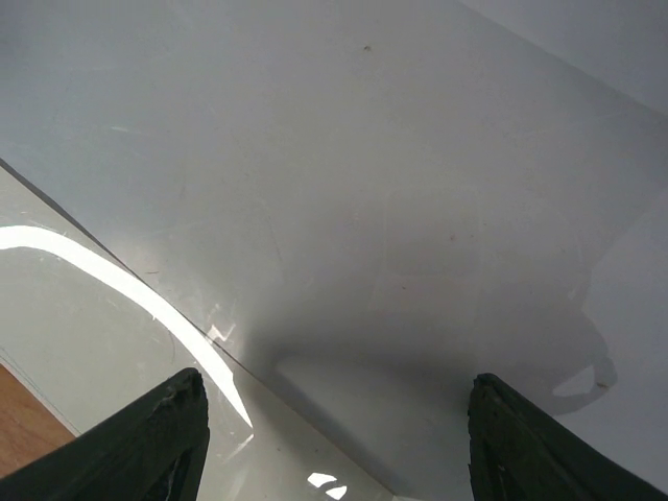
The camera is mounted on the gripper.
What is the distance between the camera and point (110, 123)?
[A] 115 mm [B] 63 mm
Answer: A
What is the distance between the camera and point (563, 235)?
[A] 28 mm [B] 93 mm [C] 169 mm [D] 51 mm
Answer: B
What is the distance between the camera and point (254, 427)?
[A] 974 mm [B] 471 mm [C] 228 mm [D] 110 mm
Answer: D
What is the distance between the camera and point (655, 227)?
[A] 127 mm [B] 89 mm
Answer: B
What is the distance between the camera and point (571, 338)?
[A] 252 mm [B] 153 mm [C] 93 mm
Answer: C
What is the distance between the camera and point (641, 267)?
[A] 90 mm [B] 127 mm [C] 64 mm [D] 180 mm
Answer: A
